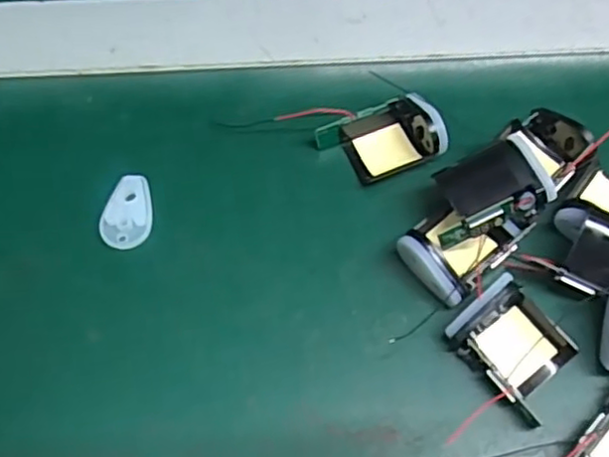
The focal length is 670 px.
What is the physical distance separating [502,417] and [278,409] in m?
0.089

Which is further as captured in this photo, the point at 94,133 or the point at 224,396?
the point at 94,133

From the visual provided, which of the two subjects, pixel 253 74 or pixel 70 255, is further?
pixel 253 74

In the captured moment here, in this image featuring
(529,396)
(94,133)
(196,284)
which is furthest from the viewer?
(94,133)

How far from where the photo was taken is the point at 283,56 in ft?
1.128

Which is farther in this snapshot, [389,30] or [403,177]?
[389,30]

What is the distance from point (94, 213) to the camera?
309 millimetres

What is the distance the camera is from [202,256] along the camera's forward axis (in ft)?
0.980

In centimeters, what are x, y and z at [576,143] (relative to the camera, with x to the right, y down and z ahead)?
(12.4, -3.9, 30.0)

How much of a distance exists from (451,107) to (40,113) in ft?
0.658

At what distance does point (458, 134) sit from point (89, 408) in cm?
20.1

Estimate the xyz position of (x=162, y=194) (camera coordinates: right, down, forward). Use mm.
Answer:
(-65, -16, 312)

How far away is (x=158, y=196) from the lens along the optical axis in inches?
12.27

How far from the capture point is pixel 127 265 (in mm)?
300

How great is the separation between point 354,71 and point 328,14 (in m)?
0.039

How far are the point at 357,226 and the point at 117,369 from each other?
0.388 feet

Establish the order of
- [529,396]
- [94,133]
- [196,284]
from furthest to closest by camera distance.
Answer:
[94,133], [196,284], [529,396]

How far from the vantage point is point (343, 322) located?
0.928ft

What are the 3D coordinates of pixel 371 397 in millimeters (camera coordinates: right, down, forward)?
(27, 68, 269)

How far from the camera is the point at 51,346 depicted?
28.5 centimetres

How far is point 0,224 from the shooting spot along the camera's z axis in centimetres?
31.0

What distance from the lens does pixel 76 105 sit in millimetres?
336
